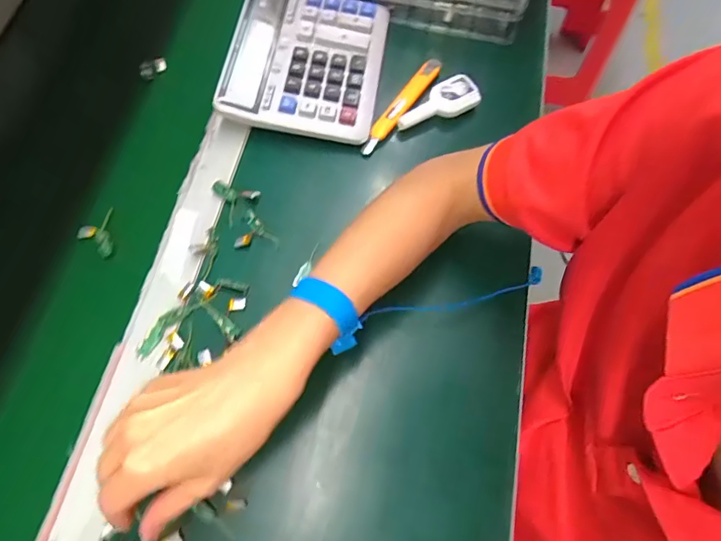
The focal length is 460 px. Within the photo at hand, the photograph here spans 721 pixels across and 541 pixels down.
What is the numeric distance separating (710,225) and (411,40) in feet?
1.308

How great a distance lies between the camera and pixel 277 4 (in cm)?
50.9

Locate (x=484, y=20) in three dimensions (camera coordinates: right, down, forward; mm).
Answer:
(137, -277, 511)

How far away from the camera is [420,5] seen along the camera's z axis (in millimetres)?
511

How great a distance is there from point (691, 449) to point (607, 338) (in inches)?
4.19

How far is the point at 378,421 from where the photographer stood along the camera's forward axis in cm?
39.0

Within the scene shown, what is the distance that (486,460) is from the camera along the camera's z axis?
38.8cm

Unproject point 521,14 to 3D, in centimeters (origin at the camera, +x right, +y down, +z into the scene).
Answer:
(17.1, -27.5, 49.5)

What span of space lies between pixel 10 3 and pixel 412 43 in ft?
1.854

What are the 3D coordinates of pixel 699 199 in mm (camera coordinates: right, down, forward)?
(170, -36, 235)

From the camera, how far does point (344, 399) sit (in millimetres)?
387

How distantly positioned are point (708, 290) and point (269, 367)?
23.4cm

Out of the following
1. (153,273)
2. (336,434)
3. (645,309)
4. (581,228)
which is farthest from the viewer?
(153,273)

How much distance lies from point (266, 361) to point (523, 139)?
0.223 m

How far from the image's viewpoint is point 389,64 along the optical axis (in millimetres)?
540

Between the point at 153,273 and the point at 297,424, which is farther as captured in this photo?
the point at 153,273

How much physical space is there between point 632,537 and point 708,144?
230 millimetres

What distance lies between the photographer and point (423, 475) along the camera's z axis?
38.2 centimetres

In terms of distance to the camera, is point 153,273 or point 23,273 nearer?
point 153,273

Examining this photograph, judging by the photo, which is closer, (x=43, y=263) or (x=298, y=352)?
(x=298, y=352)

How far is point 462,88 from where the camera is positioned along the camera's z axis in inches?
18.60

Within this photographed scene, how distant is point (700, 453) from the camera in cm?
21.9

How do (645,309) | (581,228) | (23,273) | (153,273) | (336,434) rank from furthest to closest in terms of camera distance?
(23,273)
(153,273)
(336,434)
(581,228)
(645,309)
